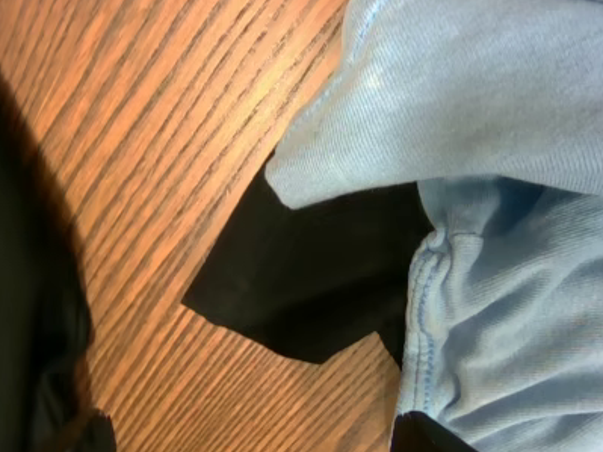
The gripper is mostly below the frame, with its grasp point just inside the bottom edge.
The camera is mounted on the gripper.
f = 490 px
Is the black soft-fabric garment located at <301, 280> still farther away than 10cm along the line the tool tip is pointing? Reply YES or NO. NO
How far the fingers are from the light blue garment located at <538, 102>? (in cm) Answer in a sentence. The gap between the jaw tips and the light blue garment located at <538, 102> is about 8.4cm.
distance left right from fingers to the black soft-fabric garment located at <301, 280>? (in cm) Answer in a sentence. The lateral move that lines the hand up with the black soft-fabric garment located at <301, 280> is 1.6cm to the right.
